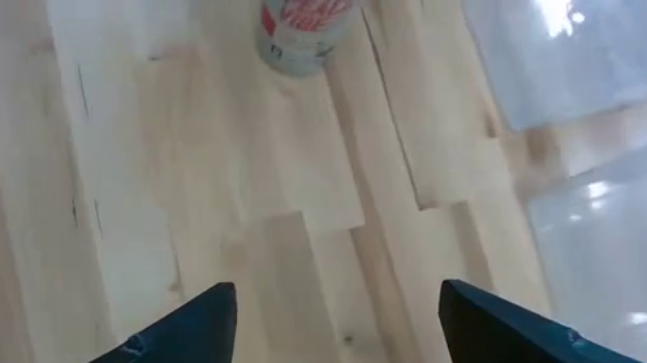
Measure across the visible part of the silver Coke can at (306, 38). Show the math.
True size ≈ 5.9 cm
Opposite edges: (257, 38), (340, 38)
Apparent size = 340 - 257 = 83 px
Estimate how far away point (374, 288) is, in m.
0.299
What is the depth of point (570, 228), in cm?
34.6
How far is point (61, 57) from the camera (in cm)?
27.3
